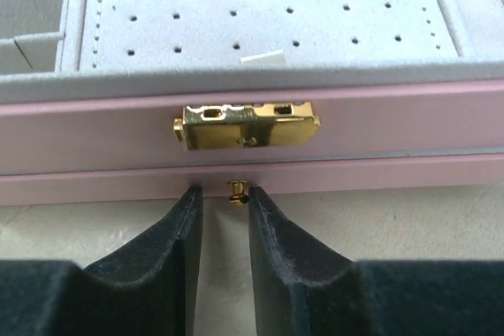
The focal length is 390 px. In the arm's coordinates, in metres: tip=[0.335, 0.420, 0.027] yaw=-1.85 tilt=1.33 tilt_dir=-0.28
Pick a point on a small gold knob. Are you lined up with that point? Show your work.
Small gold knob: at (238, 198)
Going straight down, the gripper lands at: (224, 194)
Error right in the picture ≈ 0.006 m
Error up in the picture ≈ -0.002 m
Picture right, in the arm's axes = (cos(yaw), sin(yaw)) = (cos(-1.85), sin(-1.85)) = (-0.276, -0.961)
Picture up, in the arm's axes = (-sin(yaw), cos(yaw)) = (0.961, -0.276)
Move = error right · picture right + error up · picture up = 0.006 · (-0.276, -0.961) + (-0.002) · (0.961, -0.276) = (-0.004, -0.005) m
Target = tip + move = (0.335, 0.420) + (-0.004, -0.005) = (0.331, 0.415) m
Distance to move = √((-0.004)² + (-0.005)²) = 0.006 m
Lined up (within 0.02 m)? 0.006 < 0.02, so yes
